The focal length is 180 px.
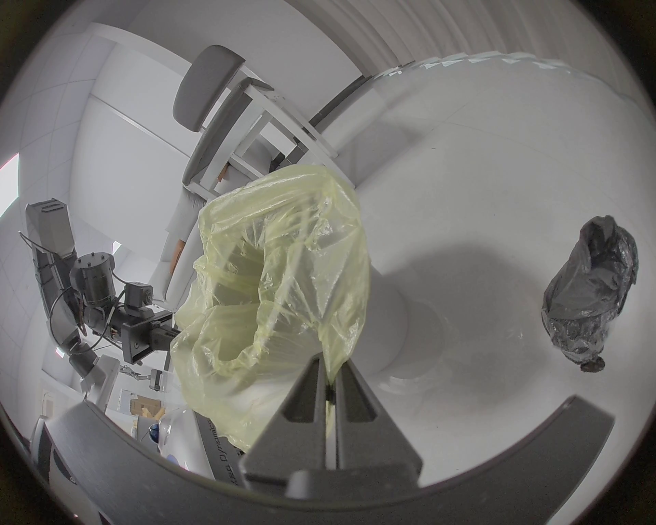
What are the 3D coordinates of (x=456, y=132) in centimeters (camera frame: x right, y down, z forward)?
(34.6, -35.2, 33.5)

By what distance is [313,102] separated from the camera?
1.508 m

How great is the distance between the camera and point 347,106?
1.218 meters

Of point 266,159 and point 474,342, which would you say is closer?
point 474,342

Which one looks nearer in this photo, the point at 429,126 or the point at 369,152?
the point at 429,126

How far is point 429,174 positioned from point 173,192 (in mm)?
2687

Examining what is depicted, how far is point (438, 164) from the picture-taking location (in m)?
0.344

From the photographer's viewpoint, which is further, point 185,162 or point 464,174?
point 185,162

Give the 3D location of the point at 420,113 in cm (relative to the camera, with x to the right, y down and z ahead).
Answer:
(34.1, -54.7, 47.6)

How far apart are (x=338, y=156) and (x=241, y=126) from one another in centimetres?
51.8

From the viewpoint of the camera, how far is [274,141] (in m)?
1.159

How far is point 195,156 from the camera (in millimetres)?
369

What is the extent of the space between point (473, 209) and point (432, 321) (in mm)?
210

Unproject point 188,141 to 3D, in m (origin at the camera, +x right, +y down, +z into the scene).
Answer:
(-1.585, -1.391, 1.427)

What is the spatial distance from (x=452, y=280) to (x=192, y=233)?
205.8cm

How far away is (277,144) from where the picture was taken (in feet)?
3.893

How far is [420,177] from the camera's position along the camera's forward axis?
370 mm

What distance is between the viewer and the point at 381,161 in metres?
0.505

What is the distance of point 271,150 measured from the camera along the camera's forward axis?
5.623ft

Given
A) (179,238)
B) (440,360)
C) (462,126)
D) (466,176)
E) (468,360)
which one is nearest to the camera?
(468,360)

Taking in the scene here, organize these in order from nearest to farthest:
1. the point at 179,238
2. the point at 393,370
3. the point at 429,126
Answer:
the point at 393,370
the point at 429,126
the point at 179,238

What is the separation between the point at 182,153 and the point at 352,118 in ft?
6.433

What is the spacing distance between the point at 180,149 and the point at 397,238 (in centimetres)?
250.6
